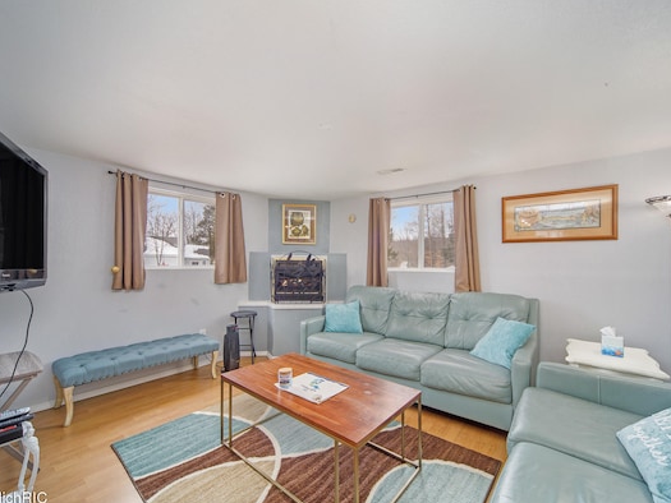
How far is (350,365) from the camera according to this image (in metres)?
3.06

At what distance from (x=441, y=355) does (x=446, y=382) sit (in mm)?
315

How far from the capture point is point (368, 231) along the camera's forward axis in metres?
4.18

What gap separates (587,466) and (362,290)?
109 inches

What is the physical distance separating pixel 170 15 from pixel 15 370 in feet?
8.04

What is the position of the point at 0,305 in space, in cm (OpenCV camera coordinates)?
(-279, 45, 259)

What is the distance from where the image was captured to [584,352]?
7.49 feet

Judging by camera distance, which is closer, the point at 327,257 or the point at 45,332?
the point at 45,332

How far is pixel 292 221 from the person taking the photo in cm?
464

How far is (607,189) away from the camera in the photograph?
8.75 ft

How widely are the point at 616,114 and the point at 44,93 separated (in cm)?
362

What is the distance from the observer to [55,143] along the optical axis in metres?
2.63

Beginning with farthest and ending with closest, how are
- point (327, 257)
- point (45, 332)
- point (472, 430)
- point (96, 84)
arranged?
point (327, 257), point (45, 332), point (472, 430), point (96, 84)

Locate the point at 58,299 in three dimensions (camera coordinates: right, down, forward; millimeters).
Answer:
(-2583, 449, 2874)

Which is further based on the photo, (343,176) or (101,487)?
(343,176)

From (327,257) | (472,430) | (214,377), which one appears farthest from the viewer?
(327,257)

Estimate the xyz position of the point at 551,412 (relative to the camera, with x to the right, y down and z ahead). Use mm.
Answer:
(1229, 916, 1625)

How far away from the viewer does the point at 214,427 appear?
95.8 inches

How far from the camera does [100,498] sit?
1749 millimetres

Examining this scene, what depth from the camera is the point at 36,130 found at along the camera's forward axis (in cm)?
235

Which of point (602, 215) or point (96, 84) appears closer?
point (96, 84)

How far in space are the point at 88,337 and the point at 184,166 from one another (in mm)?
1954

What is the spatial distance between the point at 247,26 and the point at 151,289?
315 centimetres
